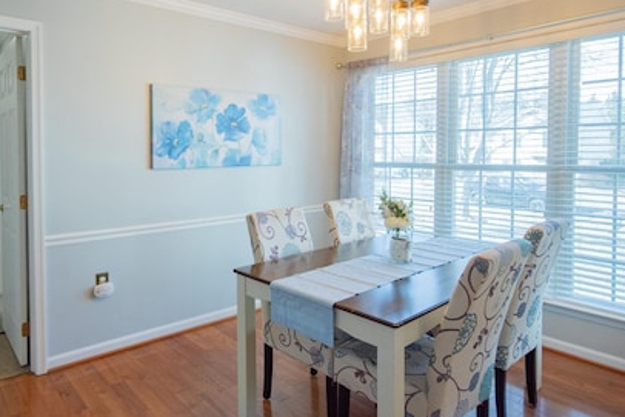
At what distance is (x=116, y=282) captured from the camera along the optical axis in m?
2.92

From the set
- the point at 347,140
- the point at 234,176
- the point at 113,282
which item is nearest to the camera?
the point at 113,282

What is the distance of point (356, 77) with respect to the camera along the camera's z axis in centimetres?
405

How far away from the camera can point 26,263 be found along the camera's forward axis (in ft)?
8.48

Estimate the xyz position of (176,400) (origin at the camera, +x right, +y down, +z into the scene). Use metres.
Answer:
(-0.75, 1.03, 2.47)

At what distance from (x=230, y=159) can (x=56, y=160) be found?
1285mm

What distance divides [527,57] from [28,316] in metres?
3.68

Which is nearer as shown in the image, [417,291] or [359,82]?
[417,291]

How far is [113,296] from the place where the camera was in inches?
115

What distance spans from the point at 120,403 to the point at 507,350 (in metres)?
1.95

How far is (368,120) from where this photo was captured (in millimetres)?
4030

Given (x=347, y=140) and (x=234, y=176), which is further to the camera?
(x=347, y=140)

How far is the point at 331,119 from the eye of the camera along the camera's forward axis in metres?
4.26

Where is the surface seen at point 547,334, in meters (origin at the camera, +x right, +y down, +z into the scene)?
(1.53, 0.82, 3.33)

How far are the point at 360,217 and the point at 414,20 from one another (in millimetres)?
1361

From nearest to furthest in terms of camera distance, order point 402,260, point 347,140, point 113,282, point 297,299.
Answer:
point 297,299
point 402,260
point 113,282
point 347,140

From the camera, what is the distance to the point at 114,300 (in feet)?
9.62

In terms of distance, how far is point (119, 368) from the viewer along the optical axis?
2771 mm

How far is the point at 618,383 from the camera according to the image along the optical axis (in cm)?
292

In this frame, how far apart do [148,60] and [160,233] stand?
3.98 ft

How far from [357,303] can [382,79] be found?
8.79 feet

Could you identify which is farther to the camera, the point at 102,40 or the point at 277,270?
the point at 102,40

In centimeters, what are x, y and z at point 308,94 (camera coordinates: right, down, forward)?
(-5, -104, 401)
